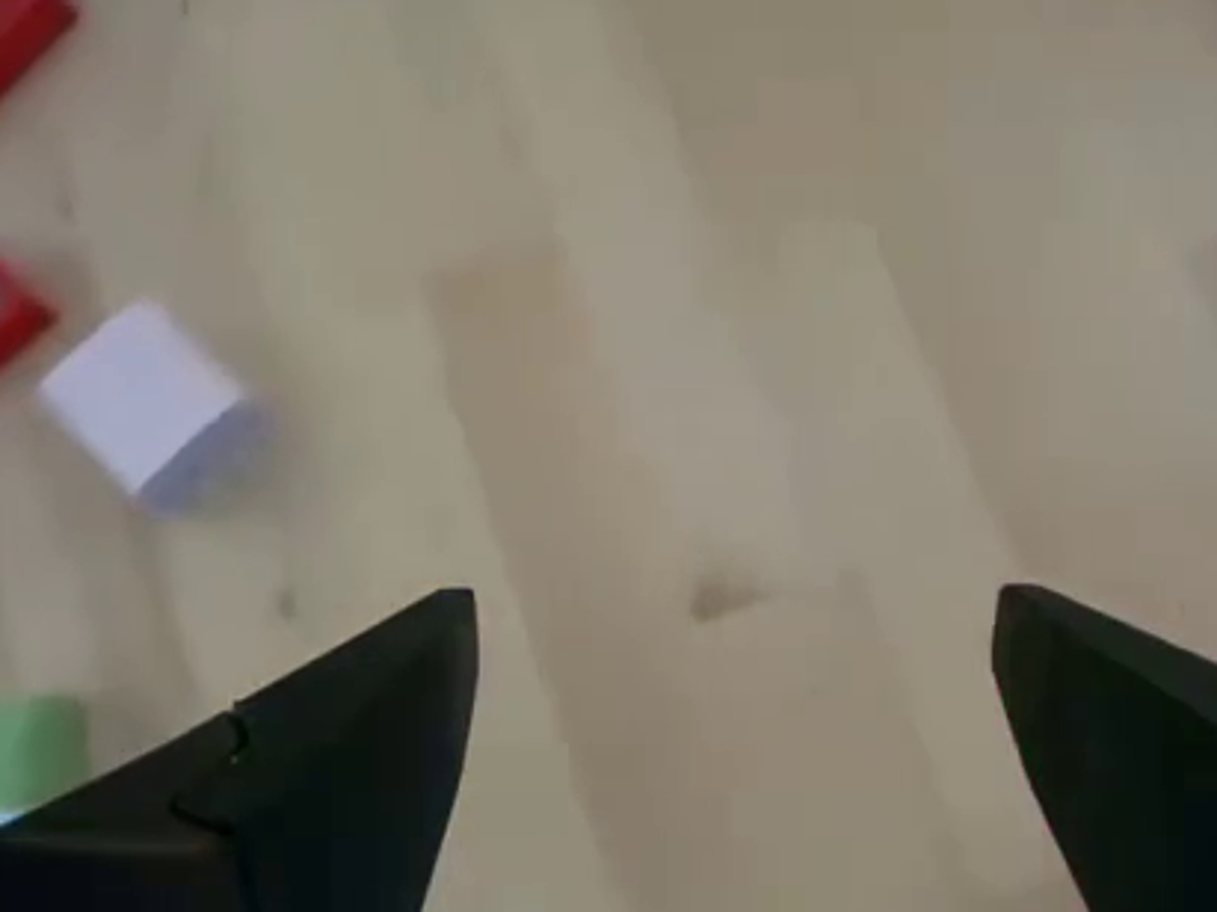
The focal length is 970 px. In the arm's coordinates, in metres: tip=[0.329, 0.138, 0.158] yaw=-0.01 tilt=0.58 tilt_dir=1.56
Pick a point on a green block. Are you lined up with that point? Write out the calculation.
Green block: at (7, 750)
Going straight down, the gripper lands at: (696, 660)
Error right in the image ≈ -0.175 m
Error up in the image ≈ -0.025 m
Image right, in the arm's axes = (cos(yaw), sin(yaw)) = (cos(-0.01), sin(-0.01)) = (1.000, -0.010)
Image up, in the arm's axes = (-sin(yaw), cos(yaw)) = (0.010, 1.000)
Move = error right × image right + error up × image up = -0.175 × (1.000, -0.010) + (-0.025) × (0.010, 1.000) = (-0.175, -0.023) m
New position = tip + move = (0.329, 0.138) + (-0.175, -0.023) = (0.154, 0.115) m
Length of the move = √((-0.175)² + (-0.023)²) = 0.177 m
Lined up (within 0.02 m)? 0.177 ≥ 0.02, so no
